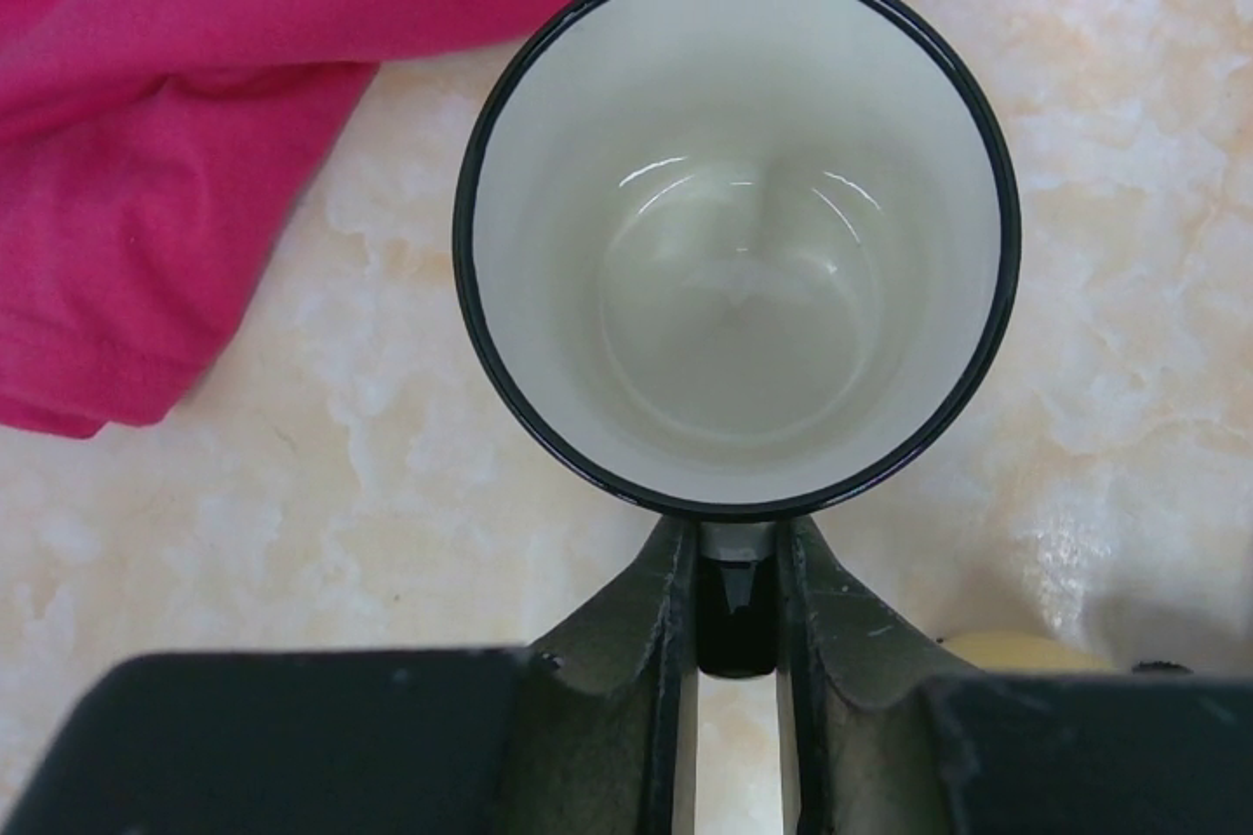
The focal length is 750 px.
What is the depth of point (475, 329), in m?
0.117
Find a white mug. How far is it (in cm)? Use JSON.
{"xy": [740, 200], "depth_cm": 15.0}
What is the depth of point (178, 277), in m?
0.204
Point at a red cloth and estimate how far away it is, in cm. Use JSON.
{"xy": [171, 103], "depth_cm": 19.8}
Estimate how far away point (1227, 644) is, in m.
0.217
